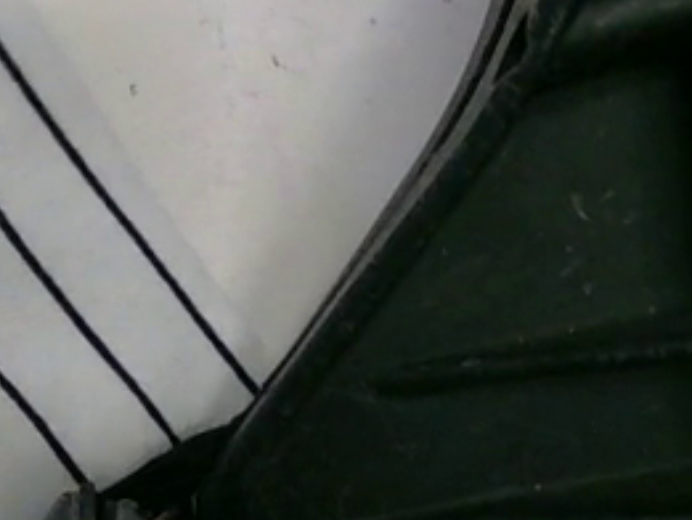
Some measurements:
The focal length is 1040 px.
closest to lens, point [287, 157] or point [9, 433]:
Point [9, 433]
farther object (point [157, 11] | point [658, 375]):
Point [157, 11]
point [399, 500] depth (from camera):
14.2 centimetres
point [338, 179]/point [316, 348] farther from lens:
Point [338, 179]
